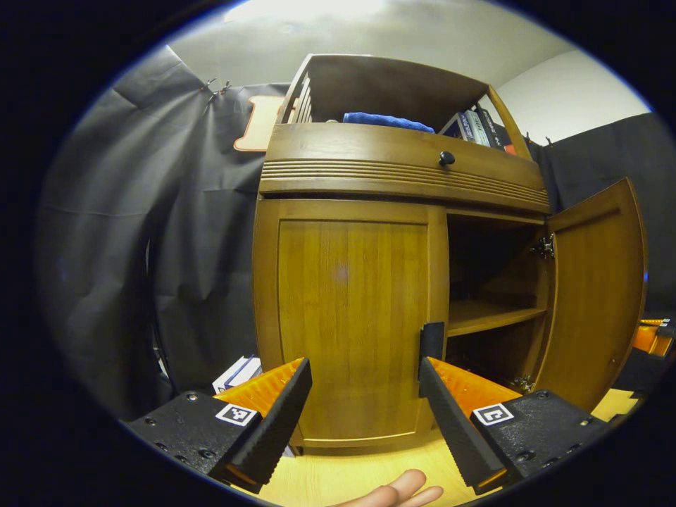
> ok so pixel x=387, y=158 and pixel x=208, y=327, which one is further away from the camera in this shot
Reply in plain English.
Pixel x=208, y=327 is the more distant one.
> ok so pixel x=277, y=124 and pixel x=230, y=197, which one is further away from the camera in this shot
Reply in plain English.
Pixel x=230, y=197 is the more distant one.
> ok so pixel x=355, y=379 and pixel x=343, y=97, which one is further away from the camera in this shot
Reply in plain English.
Pixel x=343, y=97 is the more distant one.
> What depth would a depth sensor at the camera report for pixel x=217, y=227? Reply in plain English.
Looks like 60.4 cm.
> What is the Euclidean distance between pixel x=355, y=379 and pixel x=277, y=124? Reply in plain English.
46.6 cm or so.
